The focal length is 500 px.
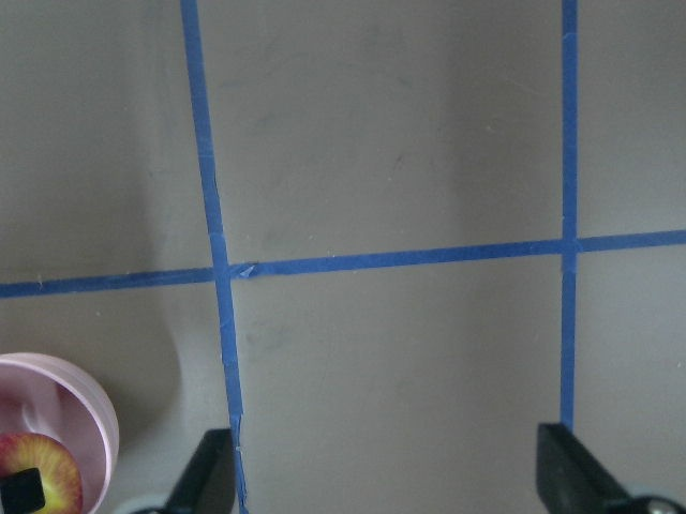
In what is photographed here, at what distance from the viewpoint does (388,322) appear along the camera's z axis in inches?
13.34

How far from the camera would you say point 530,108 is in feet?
1.04

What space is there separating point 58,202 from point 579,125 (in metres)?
0.34

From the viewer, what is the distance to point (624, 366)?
13.92 inches

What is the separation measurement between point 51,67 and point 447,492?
1.276ft

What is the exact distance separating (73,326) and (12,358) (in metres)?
0.04

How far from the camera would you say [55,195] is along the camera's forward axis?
12.41 inches

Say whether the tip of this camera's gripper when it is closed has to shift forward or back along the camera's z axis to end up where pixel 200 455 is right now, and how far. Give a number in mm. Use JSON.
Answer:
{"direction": "back", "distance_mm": 32}

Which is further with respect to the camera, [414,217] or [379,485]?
[379,485]

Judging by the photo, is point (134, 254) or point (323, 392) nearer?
point (134, 254)

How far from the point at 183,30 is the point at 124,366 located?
0.726 ft

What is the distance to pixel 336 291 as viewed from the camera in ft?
1.09

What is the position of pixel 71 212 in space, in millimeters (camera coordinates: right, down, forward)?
(-175, -30, 318)

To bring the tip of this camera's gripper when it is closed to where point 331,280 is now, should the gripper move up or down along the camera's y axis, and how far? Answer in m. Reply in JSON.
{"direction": "up", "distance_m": 0.044}

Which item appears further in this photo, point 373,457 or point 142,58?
point 373,457

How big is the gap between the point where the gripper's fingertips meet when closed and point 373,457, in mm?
214

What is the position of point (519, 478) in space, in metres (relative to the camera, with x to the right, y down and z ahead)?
(0.129, 0.162, 0.366)

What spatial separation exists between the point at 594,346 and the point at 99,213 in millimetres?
347

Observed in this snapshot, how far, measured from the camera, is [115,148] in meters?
0.31

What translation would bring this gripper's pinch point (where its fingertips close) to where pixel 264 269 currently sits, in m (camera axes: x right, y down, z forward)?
(-0.065, -0.051, 0.169)

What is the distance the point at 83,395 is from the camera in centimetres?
28.4

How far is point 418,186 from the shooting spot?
32.4 cm

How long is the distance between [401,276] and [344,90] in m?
0.13

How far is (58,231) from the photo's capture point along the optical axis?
0.32 meters

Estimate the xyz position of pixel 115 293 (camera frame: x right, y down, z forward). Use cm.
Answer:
(-15.1, 2.3, 32.8)
